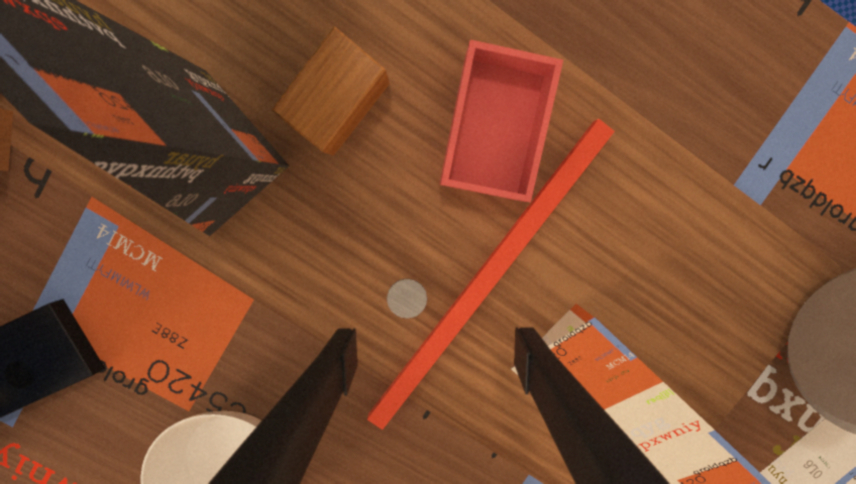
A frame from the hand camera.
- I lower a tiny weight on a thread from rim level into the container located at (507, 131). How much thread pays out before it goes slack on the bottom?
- 0.02 meters.
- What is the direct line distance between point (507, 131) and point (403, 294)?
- 0.10 meters.
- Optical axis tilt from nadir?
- 8°.
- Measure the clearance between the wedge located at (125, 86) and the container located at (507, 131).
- 0.08 meters.
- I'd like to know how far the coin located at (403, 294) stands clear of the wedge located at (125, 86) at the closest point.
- 0.08 meters.
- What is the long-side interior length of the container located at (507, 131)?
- 0.06 meters.
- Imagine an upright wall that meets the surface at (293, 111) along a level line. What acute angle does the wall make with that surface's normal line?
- 0°.
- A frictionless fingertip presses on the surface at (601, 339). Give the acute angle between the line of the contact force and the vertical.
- 25°.
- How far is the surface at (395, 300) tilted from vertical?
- 90°.
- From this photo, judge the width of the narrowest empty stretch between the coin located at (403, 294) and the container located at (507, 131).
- 0.05 meters.
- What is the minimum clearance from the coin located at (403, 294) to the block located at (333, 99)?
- 0.08 meters.
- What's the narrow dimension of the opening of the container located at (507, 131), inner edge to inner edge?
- 0.04 meters.
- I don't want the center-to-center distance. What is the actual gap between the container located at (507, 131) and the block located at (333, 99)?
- 0.04 meters.
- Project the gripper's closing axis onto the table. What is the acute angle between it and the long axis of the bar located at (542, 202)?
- 53°.
